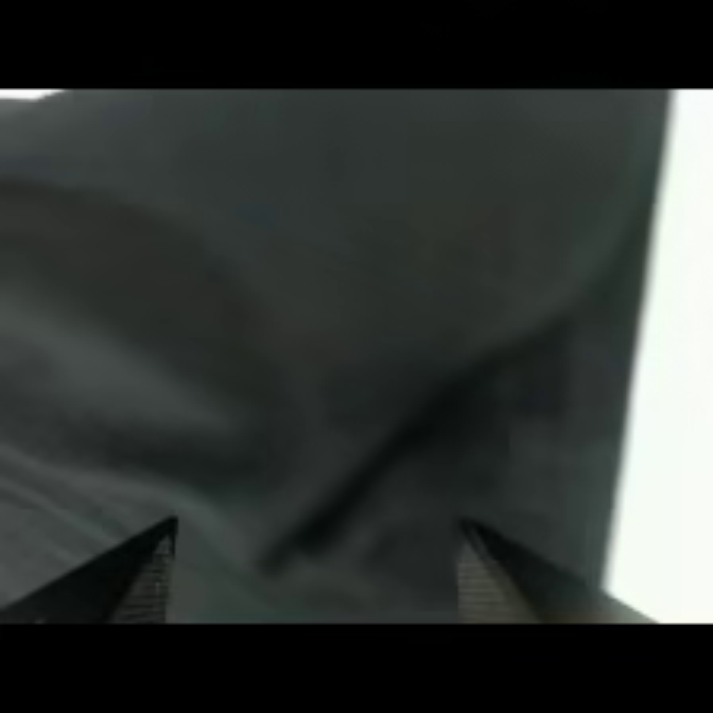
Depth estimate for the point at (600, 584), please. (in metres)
0.207 m
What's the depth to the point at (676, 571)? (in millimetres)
192 mm
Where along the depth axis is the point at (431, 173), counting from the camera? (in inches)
6.6 in
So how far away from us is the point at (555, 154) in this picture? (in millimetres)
152 mm
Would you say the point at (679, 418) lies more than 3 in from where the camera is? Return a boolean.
true
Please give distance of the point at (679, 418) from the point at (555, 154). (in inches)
2.7 in
